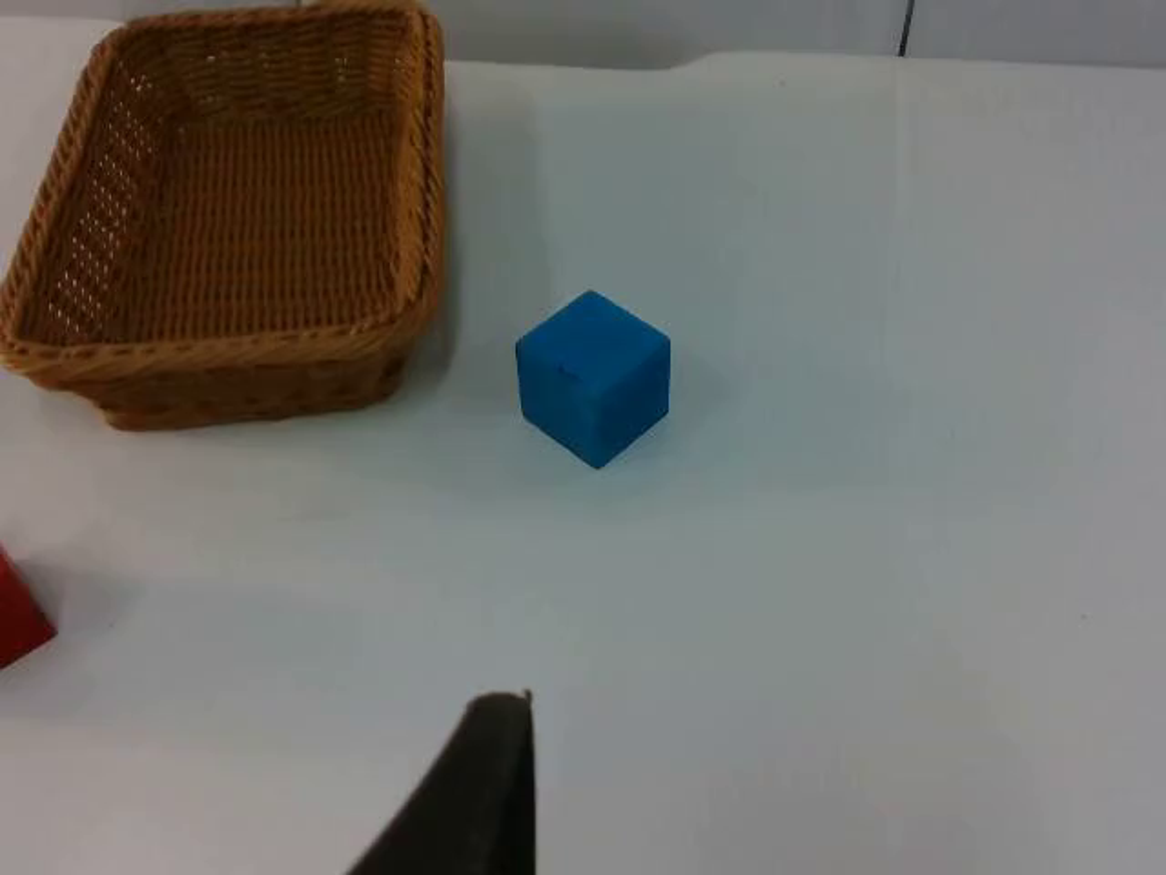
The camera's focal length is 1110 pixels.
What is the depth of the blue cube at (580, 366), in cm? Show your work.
True size ≈ 7.2 cm
Edges: (530, 330), (656, 420)
Apparent size = √((656 - 530)² + (420 - 330)²) = 155 px
Depth = focal length · true size / apparent size = 1110 · 7.2 / 155 = 51.6 cm
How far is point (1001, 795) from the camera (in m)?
0.398
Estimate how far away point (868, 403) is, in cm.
52.2
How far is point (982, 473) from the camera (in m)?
0.494
